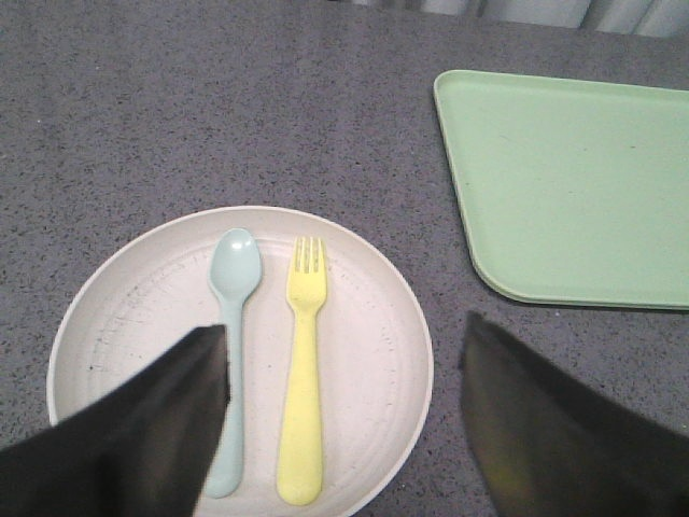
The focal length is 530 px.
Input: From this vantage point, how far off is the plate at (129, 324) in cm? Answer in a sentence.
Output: Relative to the camera, the plate at (129, 324) sits at a depth of 30.4 centimeters.
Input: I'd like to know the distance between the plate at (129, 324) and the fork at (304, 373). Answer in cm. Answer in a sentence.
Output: Between the plate at (129, 324) and the fork at (304, 373), the distance is 10.5 centimeters.
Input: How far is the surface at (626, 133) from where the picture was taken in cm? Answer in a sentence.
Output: By my estimate, the surface at (626, 133) is 49.6 centimeters from the camera.
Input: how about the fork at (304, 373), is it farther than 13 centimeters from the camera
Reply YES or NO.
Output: YES
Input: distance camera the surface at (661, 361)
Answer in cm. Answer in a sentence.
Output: Looking through the camera, the surface at (661, 361) is about 33.8 centimeters away.
